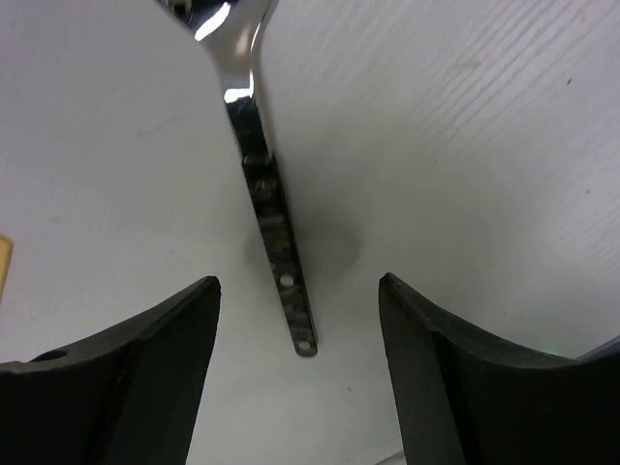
I need to know which of point (46, 64) and point (301, 266) is farther from the camera. Answer: It would be point (301, 266).
Distance, point (309, 359) to point (564, 251), in centimeters? Answer: About 13.7 centimeters apart.
is there a dark-handled silver utensil here
(Y/N) Answer: Y.
